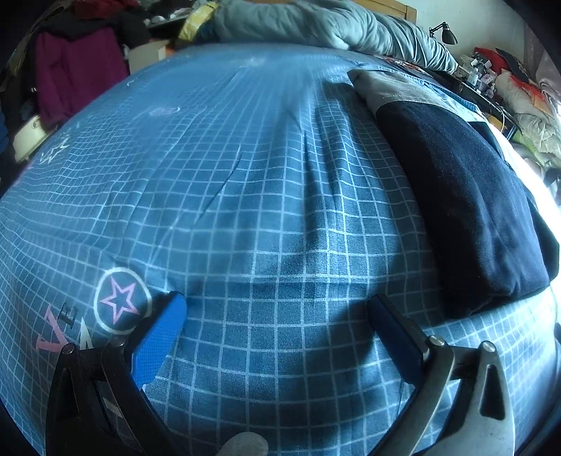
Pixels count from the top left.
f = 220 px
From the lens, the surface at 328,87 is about 28.6 centimetres away.
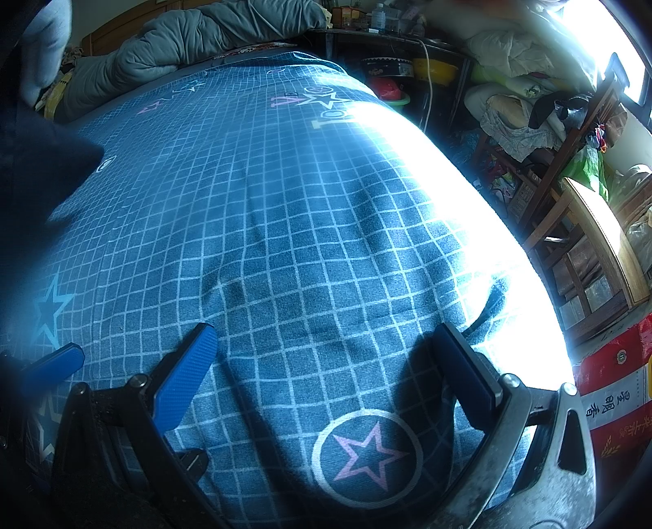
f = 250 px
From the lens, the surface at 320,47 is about 75.8 centimetres away.
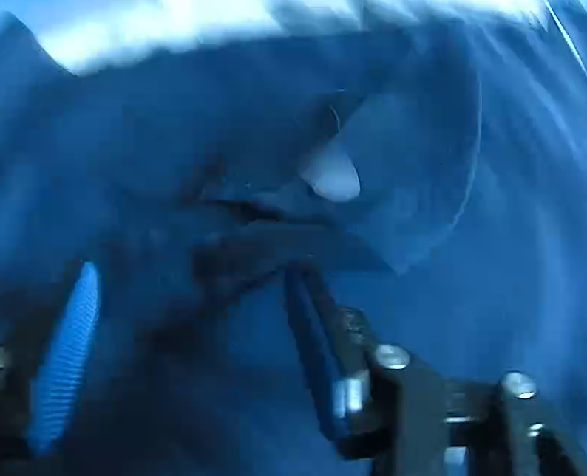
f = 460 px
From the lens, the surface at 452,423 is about 8.0 centimetres away.
